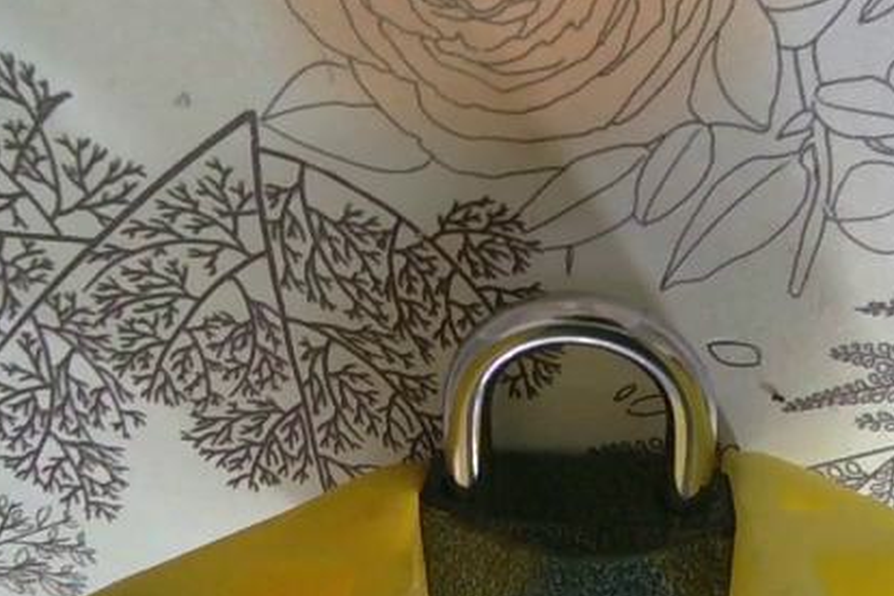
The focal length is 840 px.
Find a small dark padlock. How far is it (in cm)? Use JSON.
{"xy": [577, 566], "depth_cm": 7.8}
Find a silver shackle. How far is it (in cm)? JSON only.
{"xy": [597, 322], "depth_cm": 8.1}
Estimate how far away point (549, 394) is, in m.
0.09
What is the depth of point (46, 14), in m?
0.07
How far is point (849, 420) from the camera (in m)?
0.09
